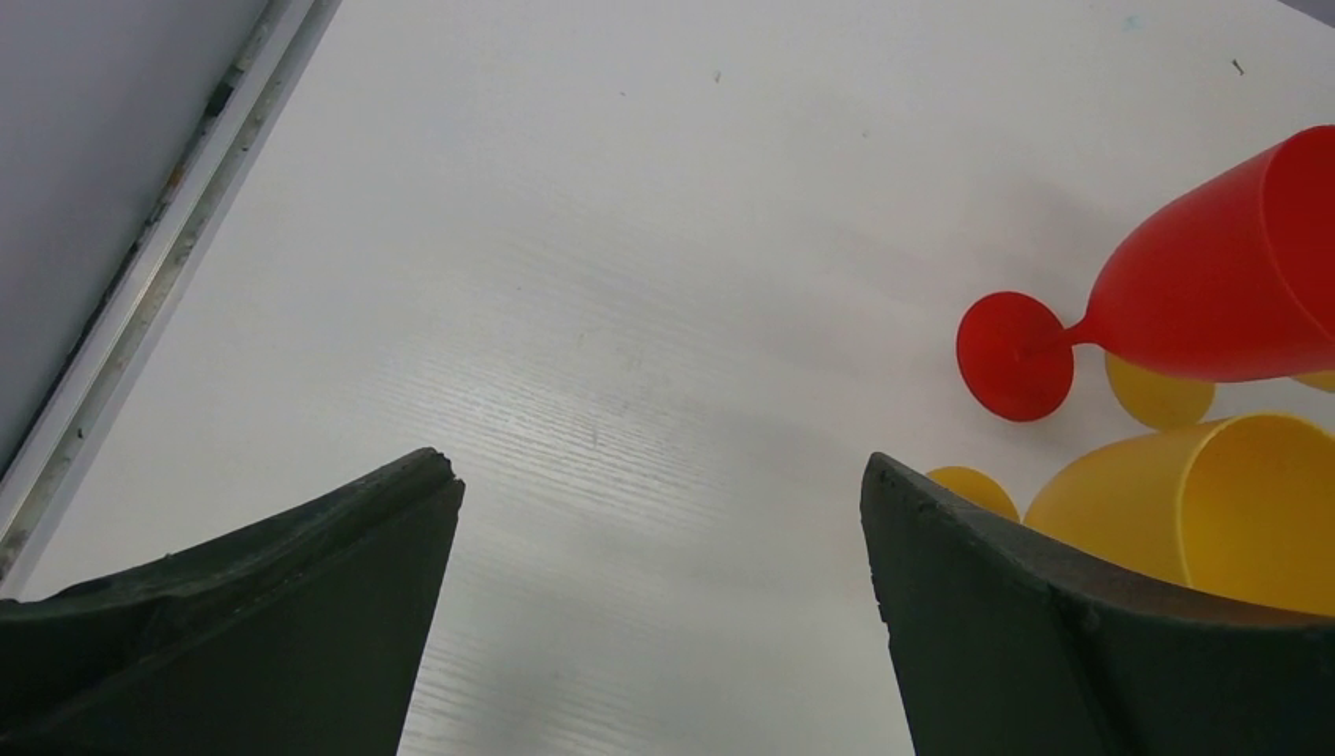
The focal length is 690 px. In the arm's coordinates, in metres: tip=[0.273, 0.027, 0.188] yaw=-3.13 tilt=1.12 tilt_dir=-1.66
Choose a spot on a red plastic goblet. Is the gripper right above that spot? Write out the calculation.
Red plastic goblet: at (1211, 298)
Where the gripper would land: (596, 503)
Error right in the picture ≈ 0.202 m
Error up in the picture ≈ 0.066 m
Picture right, in the arm's axes = (cos(yaw), sin(yaw)) = (cos(-3.13), sin(-3.13)) = (-1.000, -0.012)
Picture up, in the arm's axes = (-sin(yaw), cos(yaw)) = (0.012, -1.000)
Move = error right · picture right + error up · picture up = 0.202 · (-1.000, -0.012) + 0.066 · (0.012, -1.000) = (-0.201, -0.068) m
Target = tip + move = (0.273, 0.027) + (-0.201, -0.068) = (0.072, -0.041) m
Length of the move = √((-0.201)² + (-0.068)²) = 0.212 m
Lined up (within 0.02 m)? 0.212 ≥ 0.02, so no
